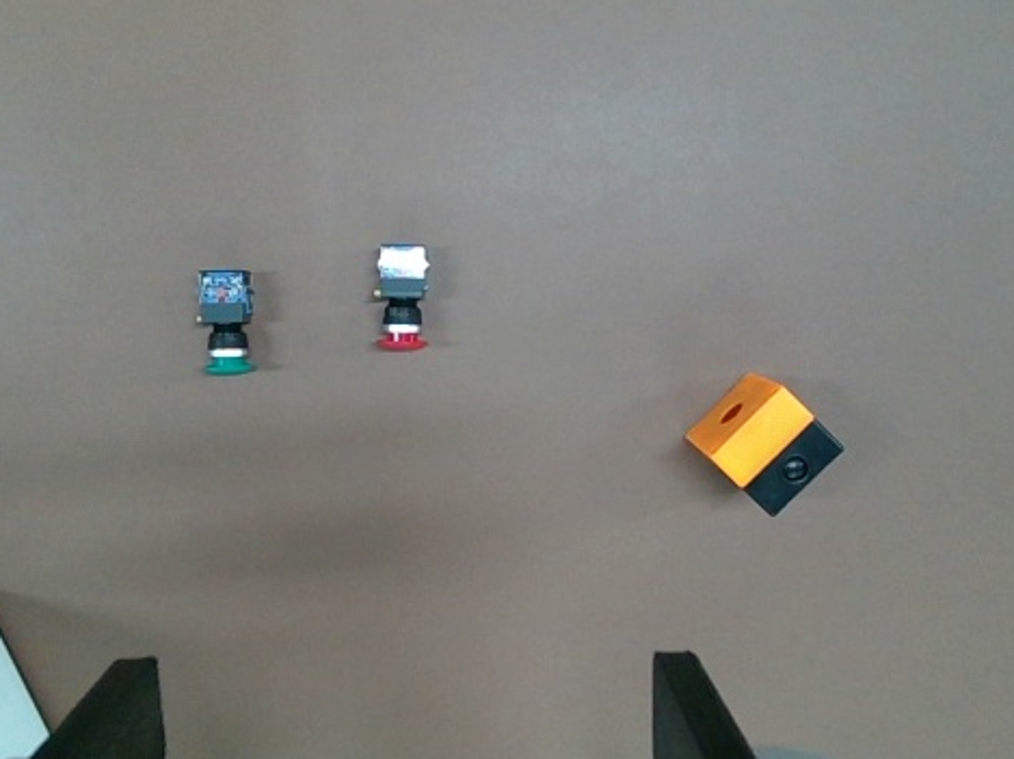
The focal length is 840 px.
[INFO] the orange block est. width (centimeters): 7.1
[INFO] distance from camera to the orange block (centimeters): 58.4
